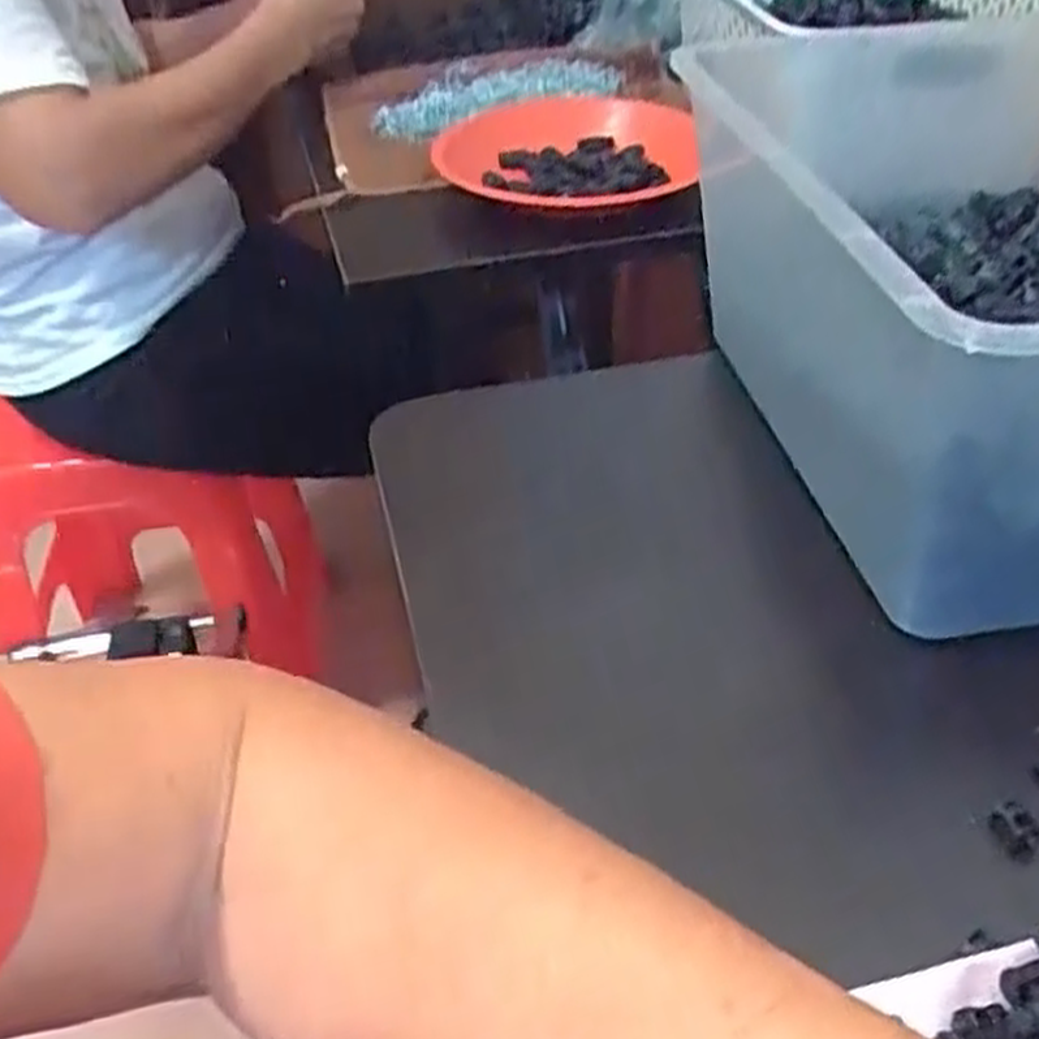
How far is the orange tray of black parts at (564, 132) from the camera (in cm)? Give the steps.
Edges: (430, 152), (698, 152)
Real span ~ 19.8 cm
Apparent span = 698 - 430 = 268 px
Focal length ~ 1040 px
Depth = focal length * real span / apparent span = 1040 * 19.8 / 268 = 76.8 cm
